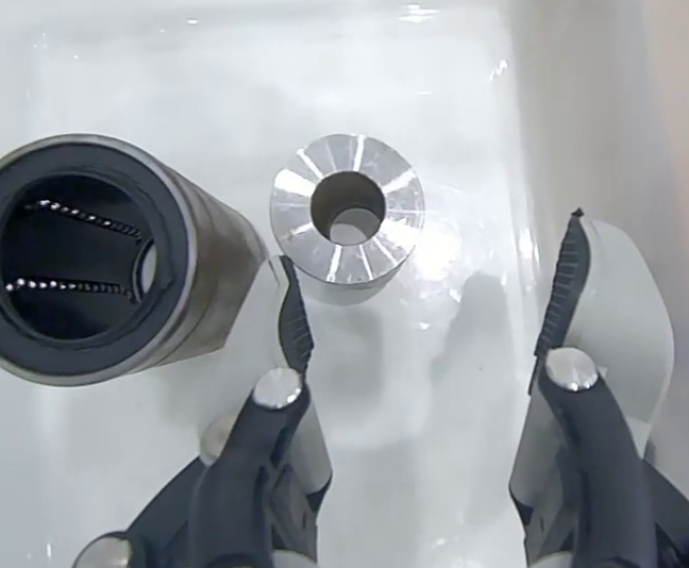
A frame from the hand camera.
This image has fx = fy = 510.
Determine the distance from the point at (x=374, y=394) to the steel bearing @ (x=72, y=253). Answer in centimetres. Number only.

9.6

How far off is the point at (x=484, y=164) from the point at (x=605, y=538) in centimetres? Number only.

13.7

depth from camera for the steel bearing @ (x=72, y=253)
Answer in centimetres. Number only.

14.0

Tell me how far into the scene the point at (x=41, y=13) sits, measured from the camera. Answer in centimetres. Number only.

18.0

What is the distance between the camera and the point at (x=605, y=538) in centimetres? Number only.

6.1

Q: distance between the point at (x=145, y=554) and the point at (x=82, y=147) in centimetres? Number only.

8.0

